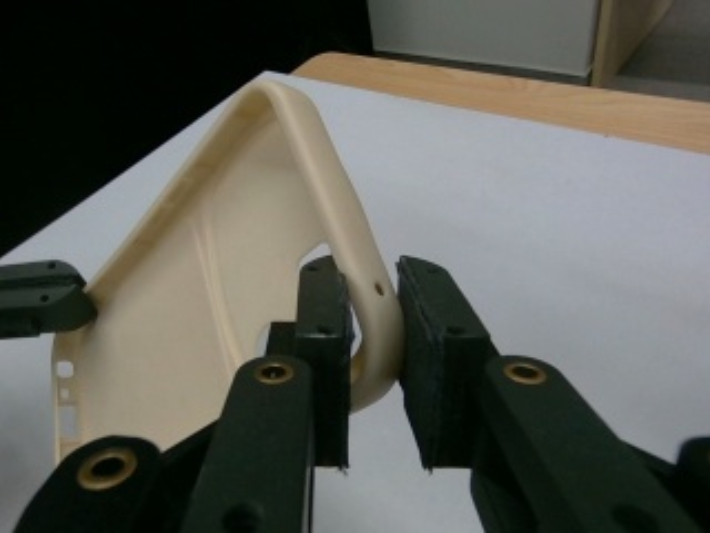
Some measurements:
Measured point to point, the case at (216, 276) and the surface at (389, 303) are 4.1 inches apart.
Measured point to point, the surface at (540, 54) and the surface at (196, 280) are 61.3 inches apart.
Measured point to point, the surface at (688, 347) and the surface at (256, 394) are 10.6 inches apart.
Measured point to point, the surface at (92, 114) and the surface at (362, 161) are 36.3 inches apart.
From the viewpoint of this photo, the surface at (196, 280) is 7.4 inches away.
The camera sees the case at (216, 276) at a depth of 7.1 inches.
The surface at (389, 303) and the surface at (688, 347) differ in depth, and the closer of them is the surface at (389, 303).
